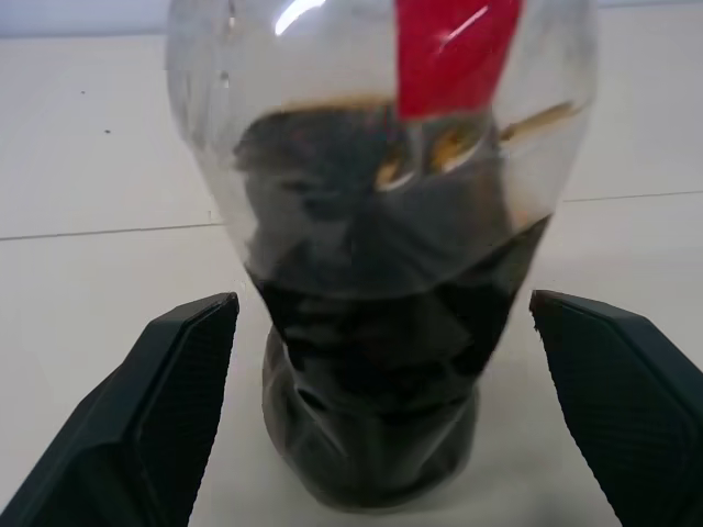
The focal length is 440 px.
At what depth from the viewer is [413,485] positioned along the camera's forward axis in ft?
0.332

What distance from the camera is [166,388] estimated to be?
65 mm

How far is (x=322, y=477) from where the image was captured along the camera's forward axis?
9.4 cm

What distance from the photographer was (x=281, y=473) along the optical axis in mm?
101

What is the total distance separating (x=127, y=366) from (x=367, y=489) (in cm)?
5.6

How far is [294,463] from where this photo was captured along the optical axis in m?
0.098

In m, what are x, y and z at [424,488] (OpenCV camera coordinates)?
(0.017, 0.054, 0.103)

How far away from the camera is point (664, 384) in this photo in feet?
0.208

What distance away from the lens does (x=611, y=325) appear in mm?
75

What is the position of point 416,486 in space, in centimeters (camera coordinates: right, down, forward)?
(1.5, 5.3, 10.2)

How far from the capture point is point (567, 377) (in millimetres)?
87

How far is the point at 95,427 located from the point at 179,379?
1.4 cm

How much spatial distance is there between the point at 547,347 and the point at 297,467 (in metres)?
0.062

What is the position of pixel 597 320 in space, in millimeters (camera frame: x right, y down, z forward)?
(44, 10, 78)

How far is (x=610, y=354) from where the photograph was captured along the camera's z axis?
0.074m

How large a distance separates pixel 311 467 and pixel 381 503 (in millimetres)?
21
